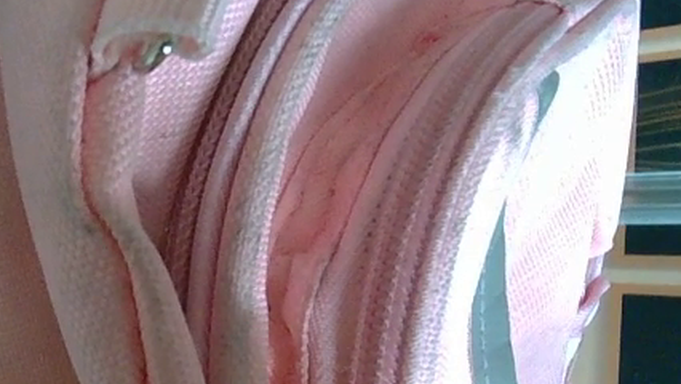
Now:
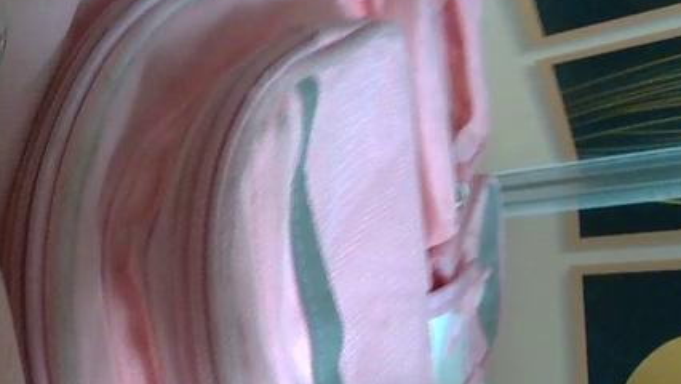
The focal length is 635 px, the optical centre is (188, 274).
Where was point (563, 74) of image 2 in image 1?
[647, 75]
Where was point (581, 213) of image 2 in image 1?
[628, 228]
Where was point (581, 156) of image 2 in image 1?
[638, 167]
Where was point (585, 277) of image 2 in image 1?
[625, 297]
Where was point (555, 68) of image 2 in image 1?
[641, 67]
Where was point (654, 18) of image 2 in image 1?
out of view
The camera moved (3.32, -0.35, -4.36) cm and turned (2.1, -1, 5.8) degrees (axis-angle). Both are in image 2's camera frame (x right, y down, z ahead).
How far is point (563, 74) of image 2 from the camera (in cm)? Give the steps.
In image 1: (647, 75)
Lens distortion: small
With the camera's turn undone = (647, 75) rotated by (-2.1, 1, -5.8) degrees = (637, 52)
Disparity in x = 637 - 563 = 74 px
Pixels from centre = 637 - 188 = 449 px
Depth = (focal length · move right - pixels from centre · move ahead) / disparity = (635 · 3.32 - 449 · (-4.36)) / 74 = (2108.2 - (-1957.64)) / 74 = 4065.84 / 74 = 54.9 cm
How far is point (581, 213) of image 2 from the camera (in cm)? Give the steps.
In image 1: (628, 228)
Lens distortion: small
With the camera's turn undone = (628, 228) rotated by (-2.1, 1, -5.8) degrees = (637, 206)
Disparity in x = 637 - 581 = 56 px
Pixels from centre = 637 - 188 = 449 px
Depth = (focal length · move right - pixels from centre · move ahead) / disparity = (635 · 3.32 - 449 · (-4.36)) / 56 = (2108.2 - (-1957.64)) / 56 = 4065.84 / 56 = 72.6 cm
